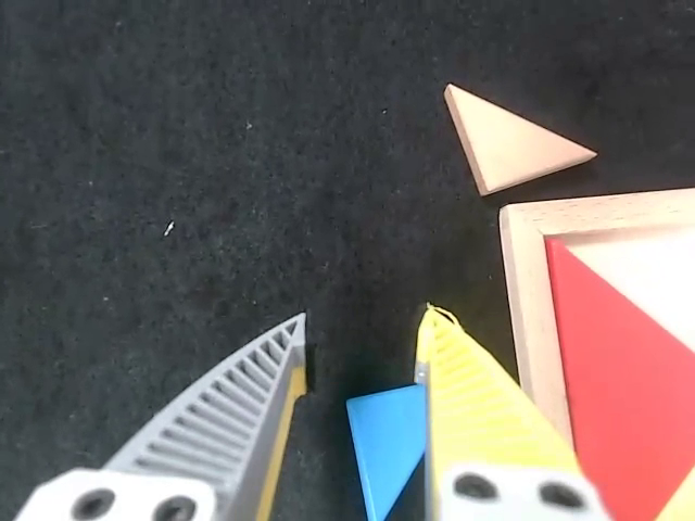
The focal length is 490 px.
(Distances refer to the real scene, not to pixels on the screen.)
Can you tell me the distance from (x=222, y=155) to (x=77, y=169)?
0.146 ft

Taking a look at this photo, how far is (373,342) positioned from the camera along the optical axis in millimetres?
146

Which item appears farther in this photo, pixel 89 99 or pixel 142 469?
pixel 89 99

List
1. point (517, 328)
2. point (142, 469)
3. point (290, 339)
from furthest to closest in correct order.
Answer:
point (517, 328)
point (290, 339)
point (142, 469)

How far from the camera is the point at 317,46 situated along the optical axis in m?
0.16

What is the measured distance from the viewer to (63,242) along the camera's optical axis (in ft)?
0.49

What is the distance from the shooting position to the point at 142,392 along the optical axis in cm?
14.4

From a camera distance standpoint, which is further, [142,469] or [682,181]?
[682,181]

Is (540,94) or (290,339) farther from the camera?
(540,94)

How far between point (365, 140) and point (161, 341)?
8.7cm

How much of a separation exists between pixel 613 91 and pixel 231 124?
0.396ft

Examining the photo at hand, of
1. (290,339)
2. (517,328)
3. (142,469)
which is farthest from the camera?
(517,328)

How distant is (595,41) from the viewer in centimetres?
15.9

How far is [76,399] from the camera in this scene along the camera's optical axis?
14.4 cm

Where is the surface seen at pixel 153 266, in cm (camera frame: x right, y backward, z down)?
(-5.5, -14.9, 0.4)

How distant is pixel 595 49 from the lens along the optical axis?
159 millimetres

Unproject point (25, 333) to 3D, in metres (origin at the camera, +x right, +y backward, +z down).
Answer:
(-0.092, -0.147, 0.023)

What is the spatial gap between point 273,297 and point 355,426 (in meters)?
0.04

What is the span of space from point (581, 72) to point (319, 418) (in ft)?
0.44

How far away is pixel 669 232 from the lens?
0.478 feet

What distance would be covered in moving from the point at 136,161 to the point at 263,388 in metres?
0.09

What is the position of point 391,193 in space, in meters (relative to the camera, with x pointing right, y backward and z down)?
(0.017, -0.152, -0.019)

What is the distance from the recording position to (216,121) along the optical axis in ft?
0.51
